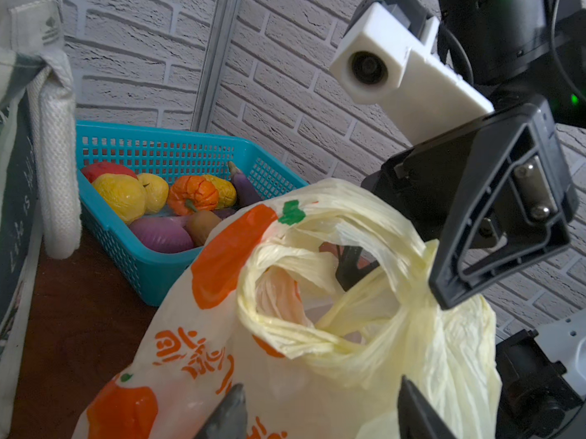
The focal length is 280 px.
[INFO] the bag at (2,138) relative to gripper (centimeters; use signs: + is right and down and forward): (-16, -7, 9)
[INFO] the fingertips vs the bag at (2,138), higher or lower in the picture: lower
